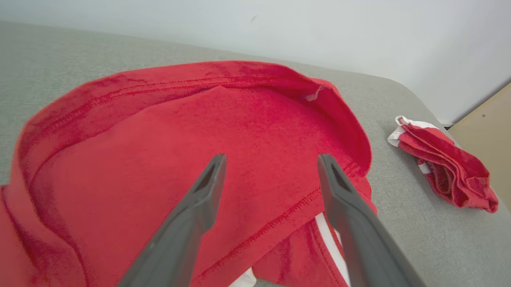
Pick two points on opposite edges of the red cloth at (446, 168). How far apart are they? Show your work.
Actual size ≈ 17.6 cm
Edge pixels: (396, 130), (497, 207)
Size in the image = √((497 − 396)² + (207 − 130)²) = 127 px
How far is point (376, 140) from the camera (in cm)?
35.4
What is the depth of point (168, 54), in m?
0.325
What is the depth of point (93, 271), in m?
0.128
